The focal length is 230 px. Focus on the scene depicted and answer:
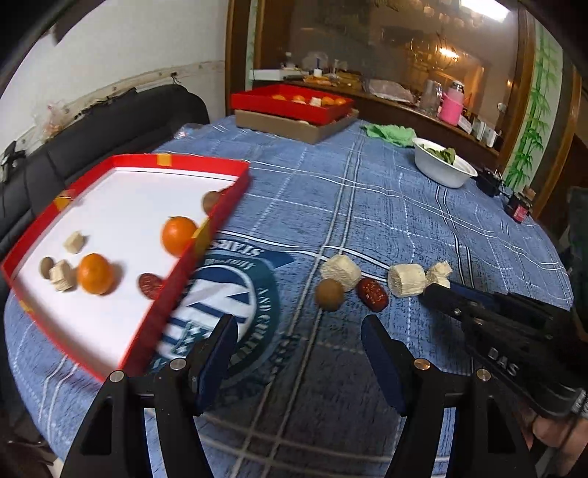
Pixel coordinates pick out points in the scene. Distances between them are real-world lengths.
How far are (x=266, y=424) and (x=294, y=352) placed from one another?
0.05 m

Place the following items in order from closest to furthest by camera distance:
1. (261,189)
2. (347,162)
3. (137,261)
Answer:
(137,261) → (261,189) → (347,162)

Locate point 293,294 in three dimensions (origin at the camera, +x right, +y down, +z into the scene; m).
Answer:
(-0.002, 0.025, 0.165)

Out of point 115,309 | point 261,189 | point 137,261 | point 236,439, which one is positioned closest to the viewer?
point 236,439

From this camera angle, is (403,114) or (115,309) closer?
(115,309)

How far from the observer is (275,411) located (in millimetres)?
108

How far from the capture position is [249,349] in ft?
0.44

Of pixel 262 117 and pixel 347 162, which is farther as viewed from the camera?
pixel 262 117

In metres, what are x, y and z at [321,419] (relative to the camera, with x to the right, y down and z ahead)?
(0.015, 0.091, 0.106)

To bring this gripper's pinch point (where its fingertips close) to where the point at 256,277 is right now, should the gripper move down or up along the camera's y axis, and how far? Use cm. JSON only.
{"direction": "up", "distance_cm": 2.3}

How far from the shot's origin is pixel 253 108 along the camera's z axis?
40.1 cm

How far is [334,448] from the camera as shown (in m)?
0.09

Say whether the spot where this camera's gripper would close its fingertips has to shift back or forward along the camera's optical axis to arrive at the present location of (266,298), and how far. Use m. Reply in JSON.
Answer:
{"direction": "forward", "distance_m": 0.031}

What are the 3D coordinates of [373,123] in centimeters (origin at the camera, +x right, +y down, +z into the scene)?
(29.3, -51.7, 70.0)

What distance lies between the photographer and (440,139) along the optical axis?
1.992ft

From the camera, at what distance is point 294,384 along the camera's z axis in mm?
121

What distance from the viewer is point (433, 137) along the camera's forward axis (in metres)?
0.62

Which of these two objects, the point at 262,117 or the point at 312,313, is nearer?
the point at 312,313

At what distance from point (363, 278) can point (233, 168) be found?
199 mm

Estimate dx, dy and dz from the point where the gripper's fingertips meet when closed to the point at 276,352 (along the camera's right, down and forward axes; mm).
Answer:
(-12, 23, 4)

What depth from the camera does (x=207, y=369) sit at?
0.07 meters

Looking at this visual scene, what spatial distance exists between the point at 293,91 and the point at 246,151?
0.37 metres

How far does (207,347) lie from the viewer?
83mm

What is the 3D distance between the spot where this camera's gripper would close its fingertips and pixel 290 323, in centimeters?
2.1

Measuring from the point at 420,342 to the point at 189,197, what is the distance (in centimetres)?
26.8
